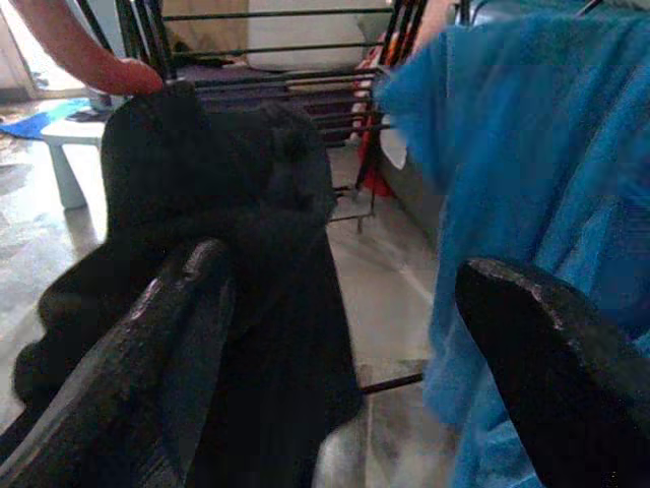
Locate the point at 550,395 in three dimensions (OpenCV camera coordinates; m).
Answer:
(0.037, 0.025, 0.067)

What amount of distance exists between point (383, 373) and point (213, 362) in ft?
2.705

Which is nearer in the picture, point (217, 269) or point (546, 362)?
point (546, 362)

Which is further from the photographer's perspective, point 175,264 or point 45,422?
point 175,264

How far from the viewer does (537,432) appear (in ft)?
0.236

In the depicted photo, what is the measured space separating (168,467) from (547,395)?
0.063 m

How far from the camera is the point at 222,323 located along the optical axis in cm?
9.1

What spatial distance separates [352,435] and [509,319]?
30.54 inches

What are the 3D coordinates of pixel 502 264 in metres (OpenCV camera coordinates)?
(0.037, 0.004, 0.086)

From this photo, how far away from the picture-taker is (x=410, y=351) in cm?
89.6

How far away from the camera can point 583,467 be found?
63 mm

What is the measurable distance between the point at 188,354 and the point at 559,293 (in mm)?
64

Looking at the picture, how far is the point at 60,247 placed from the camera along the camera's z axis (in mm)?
1152

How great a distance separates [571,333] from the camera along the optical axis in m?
0.064

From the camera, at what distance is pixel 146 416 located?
0.188 ft

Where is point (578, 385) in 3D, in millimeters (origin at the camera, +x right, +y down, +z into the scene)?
(38, 21, 61)

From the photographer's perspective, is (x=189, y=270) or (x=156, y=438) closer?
(x=156, y=438)

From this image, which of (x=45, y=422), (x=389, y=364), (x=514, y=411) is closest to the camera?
(x=45, y=422)

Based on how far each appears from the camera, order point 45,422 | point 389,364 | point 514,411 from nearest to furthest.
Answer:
point 45,422
point 514,411
point 389,364

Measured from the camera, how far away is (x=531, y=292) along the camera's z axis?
0.237 ft

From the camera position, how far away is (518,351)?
7.6 centimetres

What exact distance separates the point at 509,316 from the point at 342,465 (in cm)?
76.0

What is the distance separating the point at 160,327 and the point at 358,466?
77.7 centimetres
